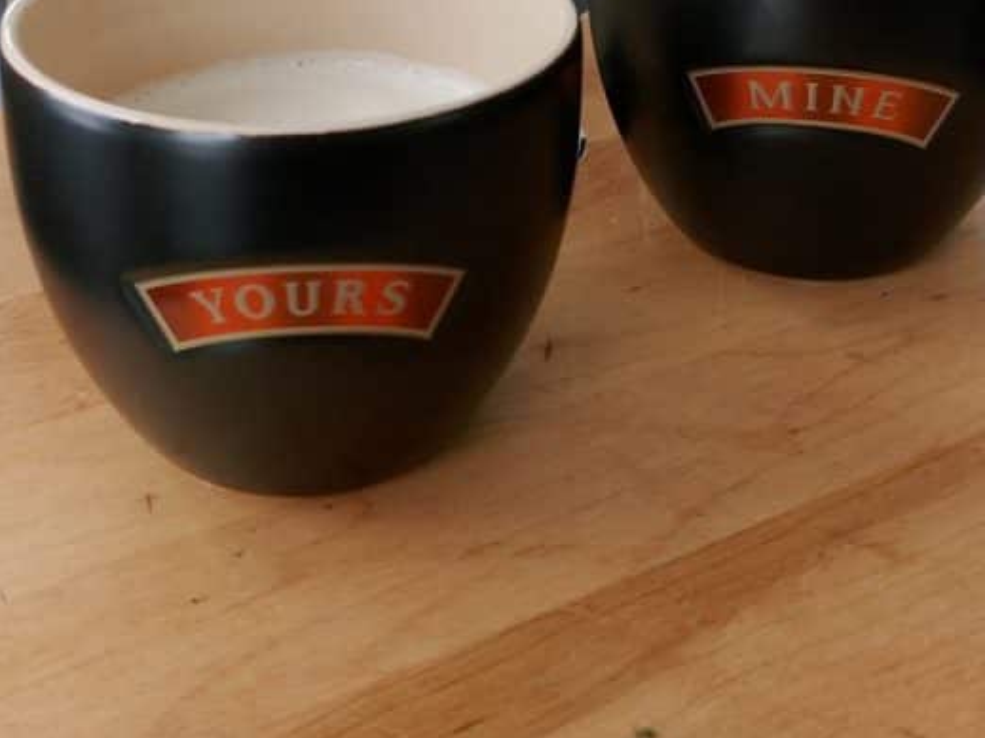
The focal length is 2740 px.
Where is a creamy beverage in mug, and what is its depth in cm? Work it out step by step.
Position in the image: (304, 92)
Opposite edges: (122, 99), (481, 84)
Apparent size = √((481 - 122)² + (99 - 84)²) = 359 px
True size ≈ 6.7 cm
Distance from the camera = focal length × true size / apparent size = 2740 × 6.7 / 359 = 51.1 cm
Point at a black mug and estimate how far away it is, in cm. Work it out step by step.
Position in the image: (293, 222)
Opposite edges: (4, 105), (549, 268)
Apparent size = √((549 - 4)² + (268 - 105)²) = 569 px
True size ≈ 9.5 cm
Distance from the camera = focal length × true size / apparent size = 2740 × 9.5 / 569 = 45.7 cm
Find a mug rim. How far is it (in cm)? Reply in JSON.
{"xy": [276, 135], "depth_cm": 43.8}
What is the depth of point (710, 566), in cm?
46.5
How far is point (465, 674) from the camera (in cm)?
44.2
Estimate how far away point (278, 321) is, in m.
0.449
